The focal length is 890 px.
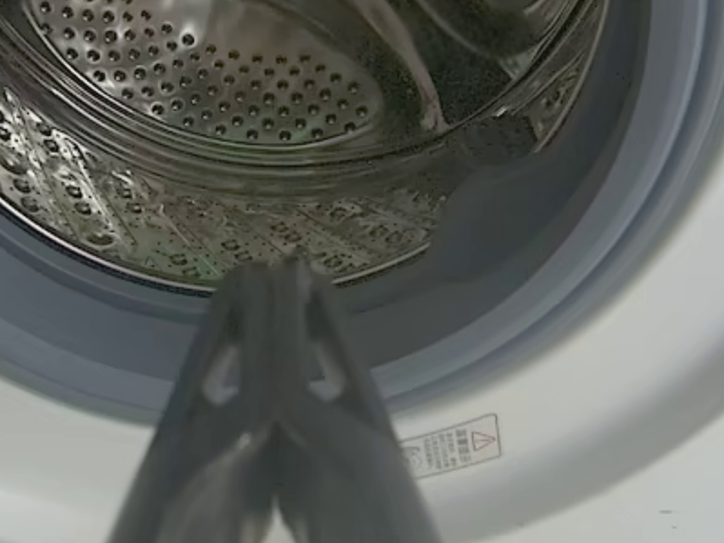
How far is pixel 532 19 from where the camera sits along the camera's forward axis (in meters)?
0.68

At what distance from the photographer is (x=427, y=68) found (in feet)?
2.36

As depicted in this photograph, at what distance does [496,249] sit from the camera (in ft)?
1.25

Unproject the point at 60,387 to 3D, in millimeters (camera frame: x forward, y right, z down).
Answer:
(381, -131, 51)

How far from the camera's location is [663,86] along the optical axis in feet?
1.01

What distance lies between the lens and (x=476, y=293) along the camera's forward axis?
0.38 metres

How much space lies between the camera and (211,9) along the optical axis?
685 millimetres

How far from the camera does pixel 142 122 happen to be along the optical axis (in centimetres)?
73.6

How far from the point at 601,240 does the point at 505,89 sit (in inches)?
15.84

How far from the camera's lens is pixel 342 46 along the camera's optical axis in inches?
27.88

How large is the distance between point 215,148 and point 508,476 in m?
0.43

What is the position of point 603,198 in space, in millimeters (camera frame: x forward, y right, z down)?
(333, 87, -27)

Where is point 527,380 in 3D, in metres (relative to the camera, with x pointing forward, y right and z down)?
(0.386, 0.068, 0.046)

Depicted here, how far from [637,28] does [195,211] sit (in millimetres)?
463

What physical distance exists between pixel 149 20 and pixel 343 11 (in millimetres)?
153

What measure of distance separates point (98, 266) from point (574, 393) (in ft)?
0.74

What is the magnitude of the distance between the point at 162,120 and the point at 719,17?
1.699 feet

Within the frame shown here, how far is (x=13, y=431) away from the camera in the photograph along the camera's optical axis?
0.40 meters
